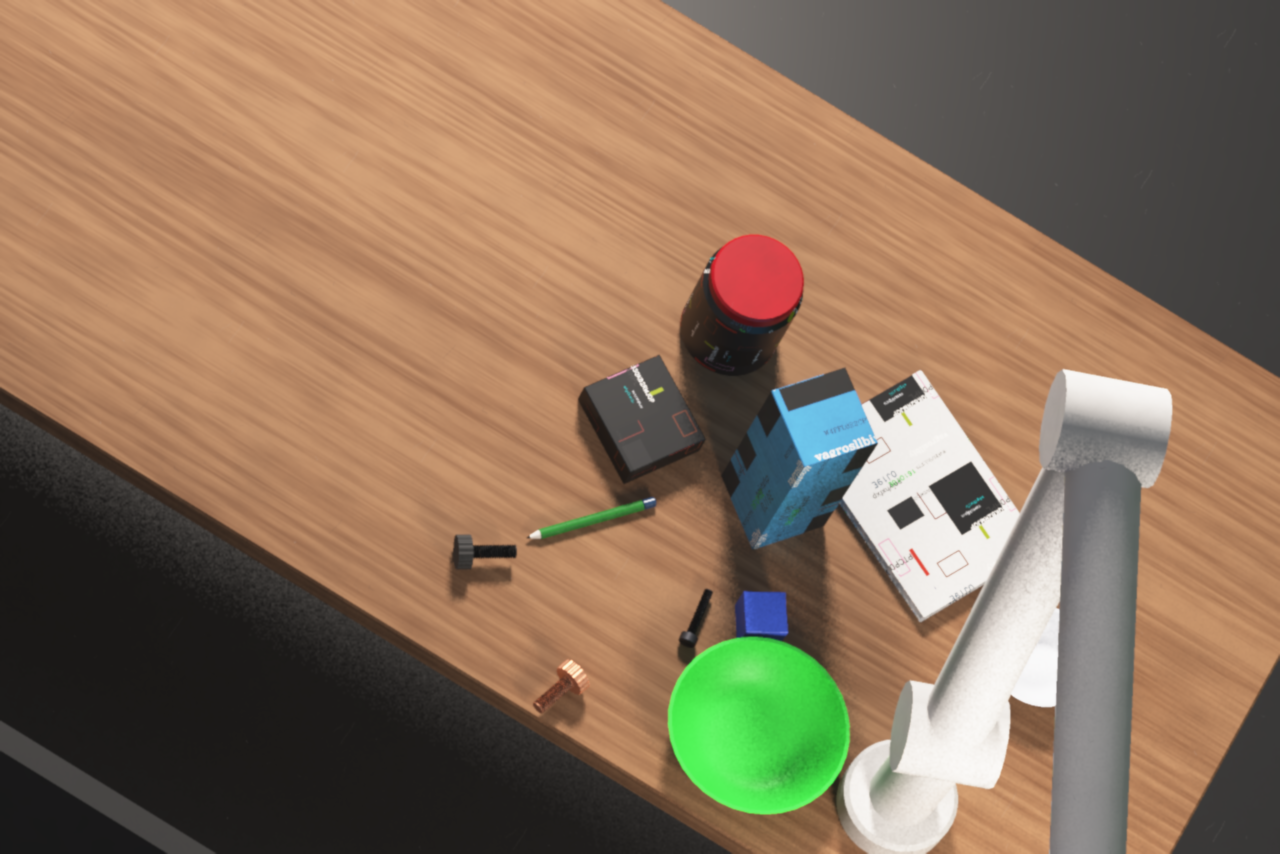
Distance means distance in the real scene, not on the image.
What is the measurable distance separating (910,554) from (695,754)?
0.858 feet

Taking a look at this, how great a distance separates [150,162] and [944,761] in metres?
0.858

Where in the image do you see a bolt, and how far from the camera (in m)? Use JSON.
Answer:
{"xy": [566, 683], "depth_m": 4.486}

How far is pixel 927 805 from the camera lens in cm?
443.2

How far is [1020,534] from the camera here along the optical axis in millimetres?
4098

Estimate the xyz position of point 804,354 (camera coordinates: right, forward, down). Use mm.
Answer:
(139, 4655, -61)

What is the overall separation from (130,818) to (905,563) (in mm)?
767

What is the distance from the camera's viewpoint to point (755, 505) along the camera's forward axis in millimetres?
4540

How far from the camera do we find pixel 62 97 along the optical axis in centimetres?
460.7

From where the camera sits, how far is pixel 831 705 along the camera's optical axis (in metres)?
4.517

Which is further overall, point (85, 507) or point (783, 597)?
point (85, 507)

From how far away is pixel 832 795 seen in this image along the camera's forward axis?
14.819 ft

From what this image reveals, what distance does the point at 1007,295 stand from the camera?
4.712 meters

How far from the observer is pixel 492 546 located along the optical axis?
4517 mm

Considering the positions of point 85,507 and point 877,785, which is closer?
point 877,785

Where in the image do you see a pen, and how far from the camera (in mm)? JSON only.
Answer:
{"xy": [594, 518], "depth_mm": 4555}

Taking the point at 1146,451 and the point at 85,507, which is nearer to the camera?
the point at 1146,451

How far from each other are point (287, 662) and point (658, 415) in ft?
2.215

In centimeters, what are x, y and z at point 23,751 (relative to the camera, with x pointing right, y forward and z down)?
(-46.6, 416.0, 24.5)
